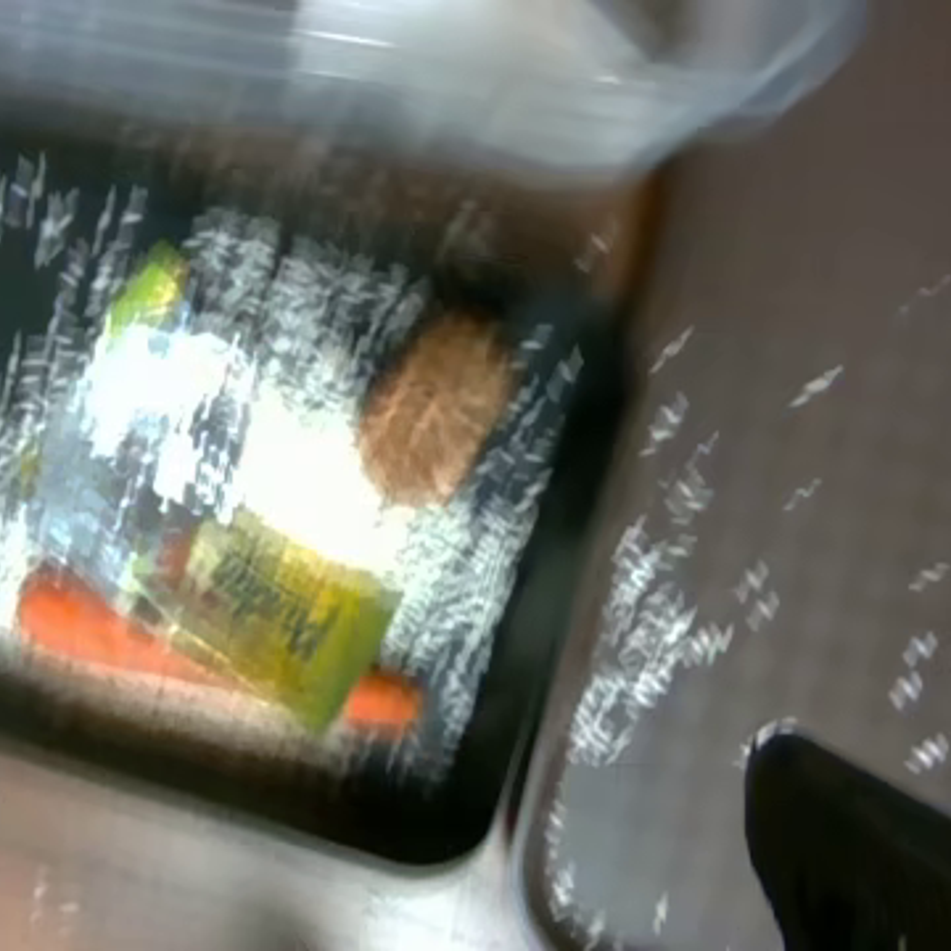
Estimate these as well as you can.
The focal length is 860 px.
what correction lines the end effector up with the black tray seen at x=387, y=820? horizontal and vertical

right: 8 millimetres, down: 160 millimetres

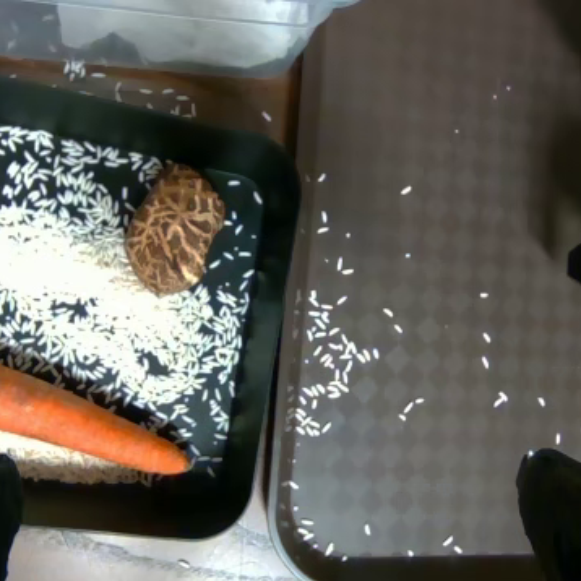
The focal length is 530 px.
what correction lines the end effector up with the black tray seen at x=190, y=505? horizontal and vertical

left: 40 millimetres, down: 140 millimetres

